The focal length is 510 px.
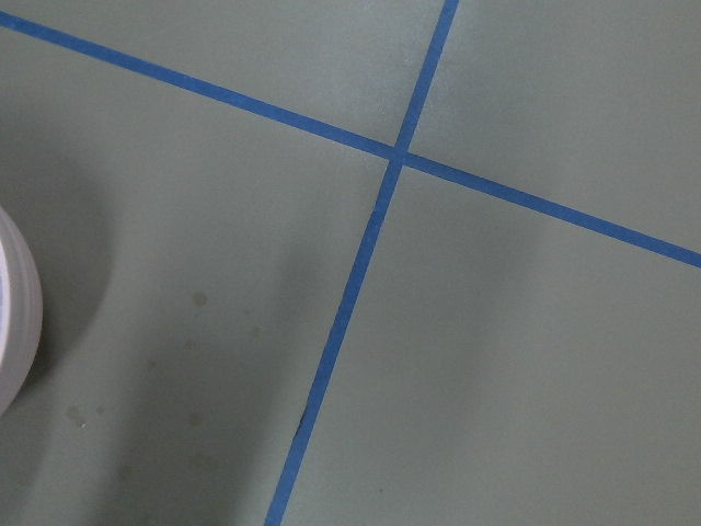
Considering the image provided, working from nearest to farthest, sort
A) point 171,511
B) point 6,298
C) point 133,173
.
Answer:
point 6,298 → point 171,511 → point 133,173

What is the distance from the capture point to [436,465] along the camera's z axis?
33.9 cm

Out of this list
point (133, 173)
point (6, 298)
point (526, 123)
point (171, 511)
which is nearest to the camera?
point (6, 298)

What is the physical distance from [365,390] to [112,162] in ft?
0.77

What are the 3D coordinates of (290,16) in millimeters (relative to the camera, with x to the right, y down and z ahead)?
(-45, -179, 371)

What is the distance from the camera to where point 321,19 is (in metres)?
0.37

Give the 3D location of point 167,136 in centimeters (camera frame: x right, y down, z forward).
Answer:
(-12.9, -8.7, 35.4)

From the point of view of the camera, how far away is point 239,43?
1.199 feet

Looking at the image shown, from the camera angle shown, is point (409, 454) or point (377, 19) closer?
point (409, 454)

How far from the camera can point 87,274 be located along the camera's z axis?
1.111 ft

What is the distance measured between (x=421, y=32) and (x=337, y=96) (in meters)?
0.08

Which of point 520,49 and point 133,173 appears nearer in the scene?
point 133,173

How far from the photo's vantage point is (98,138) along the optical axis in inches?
13.79

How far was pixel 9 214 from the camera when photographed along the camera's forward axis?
0.34 m

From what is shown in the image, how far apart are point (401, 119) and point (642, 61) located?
193mm

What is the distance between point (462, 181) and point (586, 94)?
118 mm

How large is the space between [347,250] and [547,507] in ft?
0.72

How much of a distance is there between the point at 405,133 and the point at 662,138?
0.635 feet

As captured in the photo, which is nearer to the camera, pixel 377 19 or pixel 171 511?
pixel 171 511

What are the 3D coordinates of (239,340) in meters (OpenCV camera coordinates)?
(-0.076, 0.053, 0.340)

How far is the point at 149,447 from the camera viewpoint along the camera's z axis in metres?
0.33

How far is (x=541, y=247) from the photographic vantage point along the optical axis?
362mm

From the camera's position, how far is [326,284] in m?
0.35
